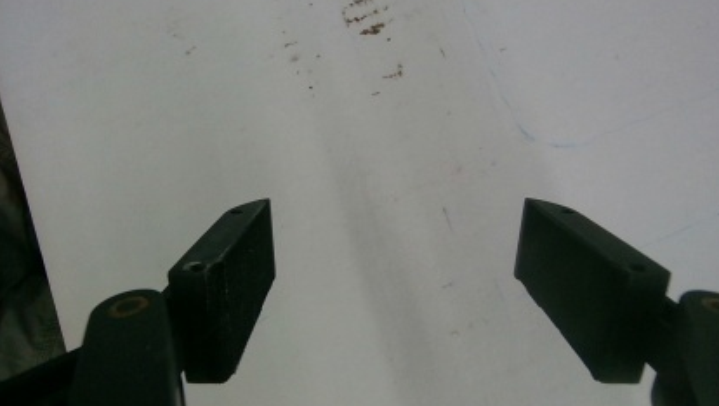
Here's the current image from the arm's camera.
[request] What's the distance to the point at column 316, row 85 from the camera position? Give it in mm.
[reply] 239 mm
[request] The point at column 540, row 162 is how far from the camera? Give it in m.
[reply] 0.233 m
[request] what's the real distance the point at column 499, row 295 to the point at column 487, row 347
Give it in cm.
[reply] 3.1 cm
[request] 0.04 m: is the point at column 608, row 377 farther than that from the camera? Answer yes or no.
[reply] Yes
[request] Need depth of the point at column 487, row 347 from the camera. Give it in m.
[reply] 0.219 m
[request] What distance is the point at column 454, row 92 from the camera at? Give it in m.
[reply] 0.239 m
